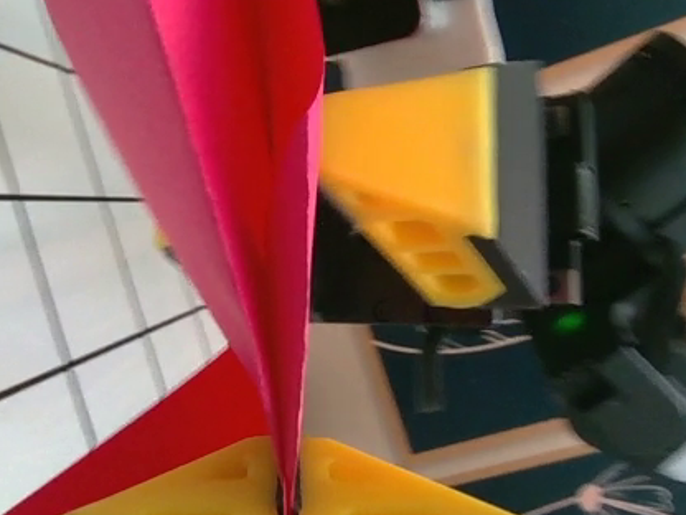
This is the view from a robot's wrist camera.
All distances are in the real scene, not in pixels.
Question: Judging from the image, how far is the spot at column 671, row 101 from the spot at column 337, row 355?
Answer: 53.4 cm

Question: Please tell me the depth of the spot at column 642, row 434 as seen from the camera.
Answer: 28.7 cm

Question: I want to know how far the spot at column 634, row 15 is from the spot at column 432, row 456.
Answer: 49.5 cm

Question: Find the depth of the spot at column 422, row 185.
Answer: 12.5 cm

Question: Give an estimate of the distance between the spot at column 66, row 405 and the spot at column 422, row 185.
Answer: 29.0 cm

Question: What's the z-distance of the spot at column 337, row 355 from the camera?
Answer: 72.8 cm

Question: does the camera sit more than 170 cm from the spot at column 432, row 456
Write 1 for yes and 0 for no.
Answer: 0

